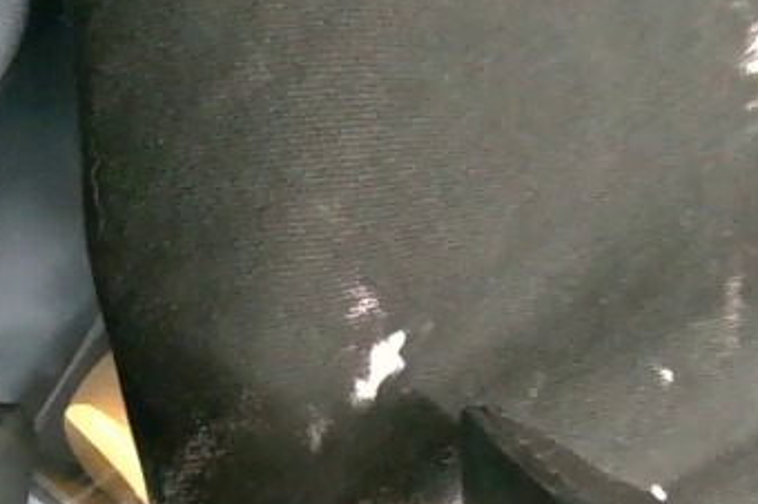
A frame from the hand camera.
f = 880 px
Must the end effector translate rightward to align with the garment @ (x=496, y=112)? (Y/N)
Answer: Y
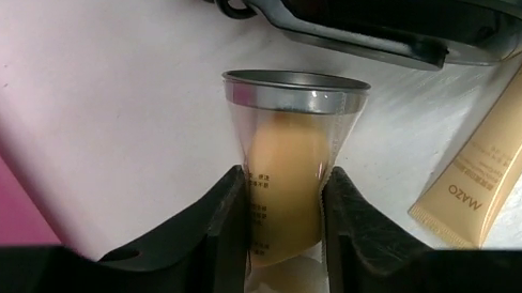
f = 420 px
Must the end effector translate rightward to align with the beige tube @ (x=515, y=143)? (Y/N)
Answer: Y
